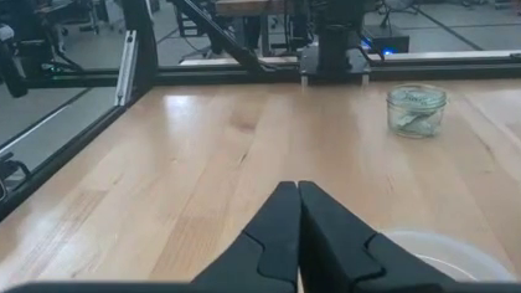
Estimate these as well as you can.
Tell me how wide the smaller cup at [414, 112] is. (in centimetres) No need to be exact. 7 centimetres
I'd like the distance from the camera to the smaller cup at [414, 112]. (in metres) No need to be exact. 0.50 metres
